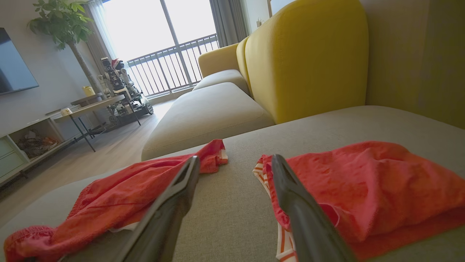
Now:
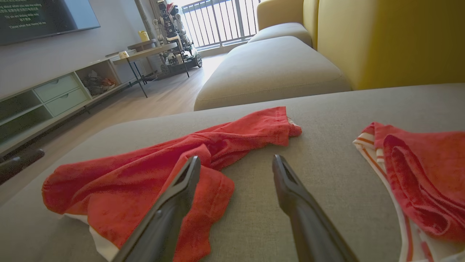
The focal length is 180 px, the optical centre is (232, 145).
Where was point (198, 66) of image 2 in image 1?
[149, 113]
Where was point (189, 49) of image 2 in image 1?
[138, 99]
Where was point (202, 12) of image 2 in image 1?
[149, 65]
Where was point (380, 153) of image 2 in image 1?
[266, 177]
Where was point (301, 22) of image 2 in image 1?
[238, 69]
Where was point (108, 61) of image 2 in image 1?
[48, 119]
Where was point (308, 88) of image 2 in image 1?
[239, 127]
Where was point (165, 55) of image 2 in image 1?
[113, 107]
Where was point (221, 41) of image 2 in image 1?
[170, 88]
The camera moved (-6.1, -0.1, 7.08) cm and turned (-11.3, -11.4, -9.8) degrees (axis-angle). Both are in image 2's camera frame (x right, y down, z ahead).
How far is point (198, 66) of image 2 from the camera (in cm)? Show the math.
Match in image 1: (149, 113)
Lens distortion: small
With the camera's turn undone = (149, 113) rotated by (11.3, 11.4, 9.8) degrees = (195, 67)
Disparity in x = 195 − 198 = -3 px, too small to triangulate
Estimated depth ≈ 302.8 cm
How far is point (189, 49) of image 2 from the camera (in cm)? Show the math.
Match in image 1: (138, 99)
Lens distortion: small
With the camera's turn undone = (138, 99) rotated by (11.3, 11.4, 9.8) degrees = (186, 51)
Disparity in x = 186 − 189 = -3 px, too small to triangulate
Estimated depth ≈ 291.2 cm
